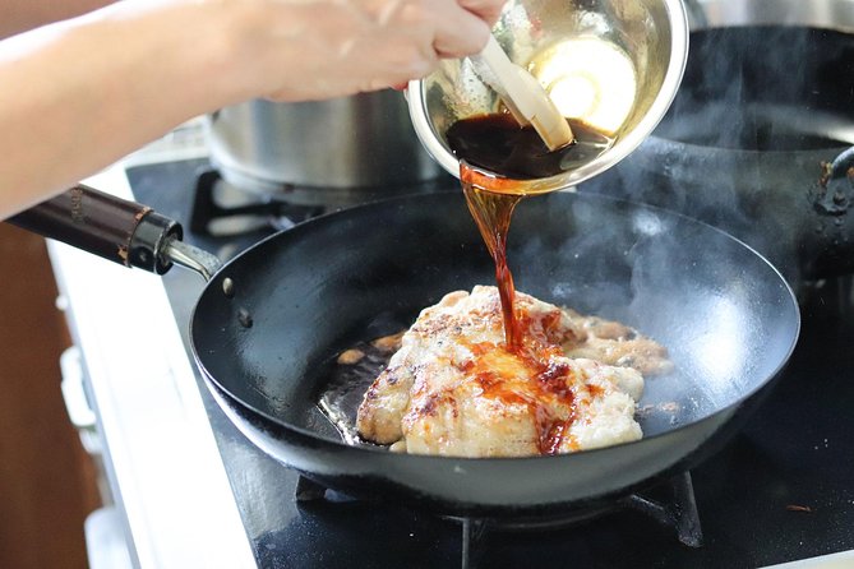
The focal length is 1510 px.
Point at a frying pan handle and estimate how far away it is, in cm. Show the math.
Location: (115, 230)
Endpoints: (8, 220), (220, 263)
Size in the image = √((220 − 8)² + (263 − 220)²) = 216 px
Actual size ≈ 11.0 cm
Depth = focal length × actual size ÷ size in the image = 1510 × 11.0 ÷ 216 = 76.9 cm
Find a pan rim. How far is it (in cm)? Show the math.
Location: (531, 458)
Endpoints: (194, 351), (797, 320)
Size in the image = √((797 − 194)² + (351 − 320)²) = 604 px
Actual size ≈ 25.1 cm
Depth = focal length × actual size ÷ size in the image = 1510 × 25.1 ÷ 604 = 62.8 cm
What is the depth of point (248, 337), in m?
0.796
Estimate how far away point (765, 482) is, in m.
0.720
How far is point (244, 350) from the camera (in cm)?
78.9
